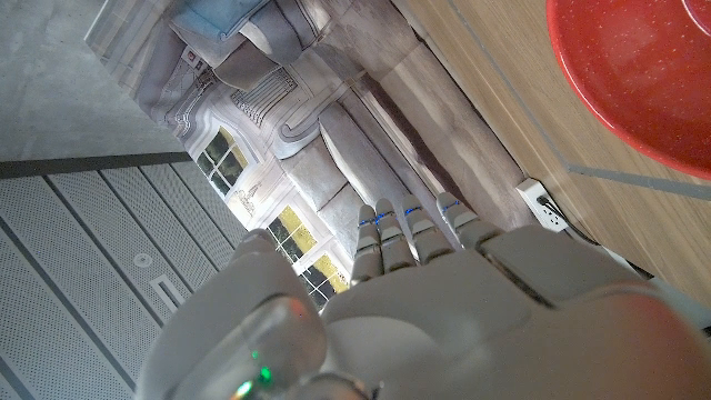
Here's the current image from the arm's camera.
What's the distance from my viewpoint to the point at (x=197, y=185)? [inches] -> About 69.0 in.
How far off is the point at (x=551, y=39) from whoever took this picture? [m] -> About 0.196 m from the camera.
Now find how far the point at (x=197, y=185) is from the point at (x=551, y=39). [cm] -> Just about 202.2 cm.
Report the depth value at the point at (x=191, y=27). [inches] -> Around 31.2 in.
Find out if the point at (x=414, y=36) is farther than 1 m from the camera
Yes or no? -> no
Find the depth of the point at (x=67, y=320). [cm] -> It's about 94.0 cm away.
